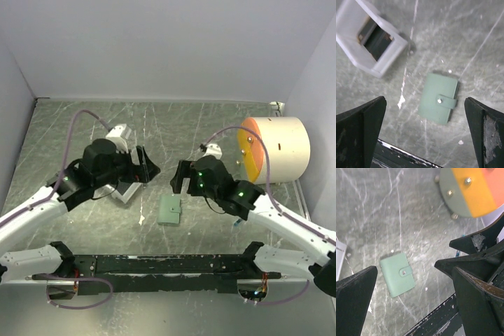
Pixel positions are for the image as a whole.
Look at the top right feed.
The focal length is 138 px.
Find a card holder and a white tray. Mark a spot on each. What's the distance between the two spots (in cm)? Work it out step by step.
Card holder: at (439, 98), depth ≈ 30.2 cm
White tray: at (391, 52), depth ≈ 32.7 cm
Difference across the image ≈ 15.5 cm
Depth difference = 32.7 − 30.2 = 2.5 cm
Straight-line distance = √(difference across the image² + depth difference²) = √(15.5² + 2.5²) = 15.7 cm
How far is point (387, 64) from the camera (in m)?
0.339
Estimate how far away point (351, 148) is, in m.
0.086
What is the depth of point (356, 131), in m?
0.092
